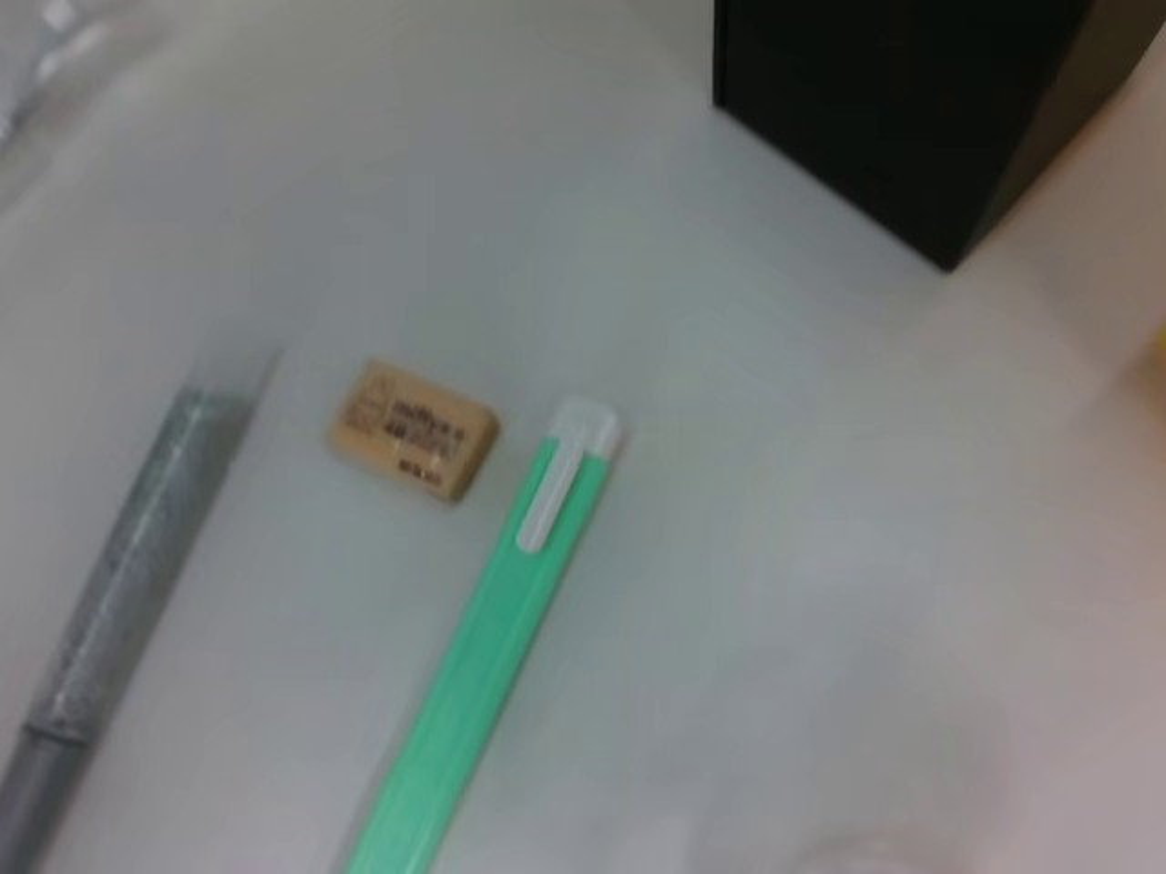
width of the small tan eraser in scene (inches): 0.9
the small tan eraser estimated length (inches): 1.3
